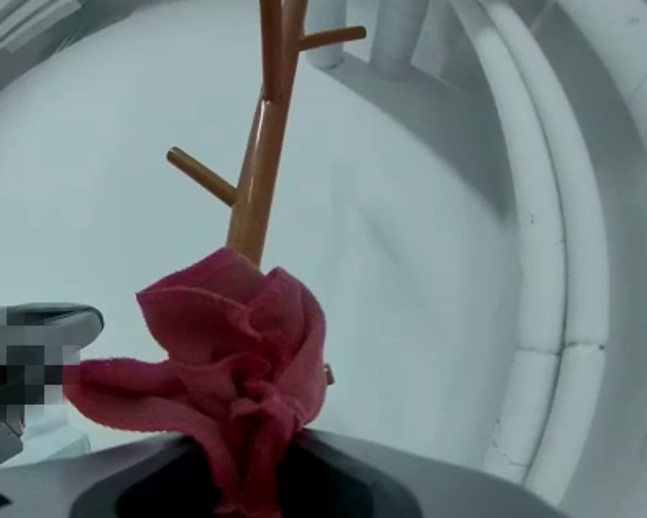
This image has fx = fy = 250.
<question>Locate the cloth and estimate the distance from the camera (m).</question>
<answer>224,367, 0.084 m</answer>
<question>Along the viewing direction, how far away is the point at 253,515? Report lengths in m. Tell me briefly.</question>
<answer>Looking through the camera, the point at 253,515 is about 0.068 m away.</answer>
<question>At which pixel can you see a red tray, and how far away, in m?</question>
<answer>I can't see the red tray here.</answer>
